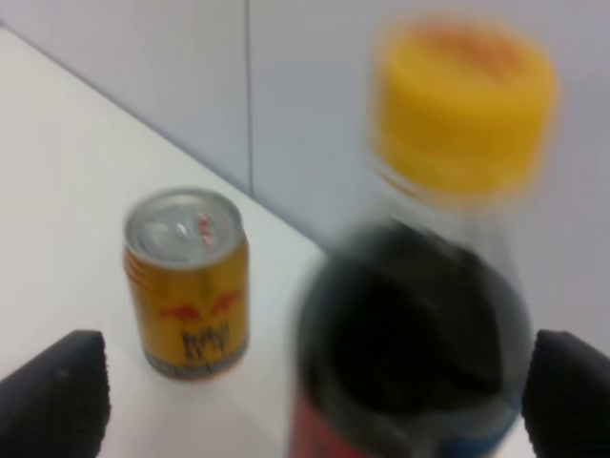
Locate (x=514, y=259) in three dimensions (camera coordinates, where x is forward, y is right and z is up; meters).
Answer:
(0.312, 0.114, -0.014)

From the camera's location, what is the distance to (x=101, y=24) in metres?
0.510

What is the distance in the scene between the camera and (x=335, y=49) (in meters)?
0.326

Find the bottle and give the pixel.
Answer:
(410, 334)

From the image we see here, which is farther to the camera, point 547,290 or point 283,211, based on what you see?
point 283,211

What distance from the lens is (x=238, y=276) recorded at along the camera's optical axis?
0.924 ft

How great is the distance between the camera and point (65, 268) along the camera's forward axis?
0.388 metres

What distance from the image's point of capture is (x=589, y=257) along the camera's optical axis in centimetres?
27.9

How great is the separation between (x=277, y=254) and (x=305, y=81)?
0.421ft

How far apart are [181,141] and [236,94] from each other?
11.1cm

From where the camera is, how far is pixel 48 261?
391 mm

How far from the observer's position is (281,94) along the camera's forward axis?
0.377 metres

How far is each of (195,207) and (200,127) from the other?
0.655 ft

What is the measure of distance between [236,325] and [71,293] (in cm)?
13.0

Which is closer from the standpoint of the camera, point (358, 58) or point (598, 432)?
point (598, 432)

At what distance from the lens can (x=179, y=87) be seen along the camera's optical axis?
465 mm

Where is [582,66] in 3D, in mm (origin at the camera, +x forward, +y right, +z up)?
(242, 117, 70)

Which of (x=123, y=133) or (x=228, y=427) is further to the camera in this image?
(x=123, y=133)
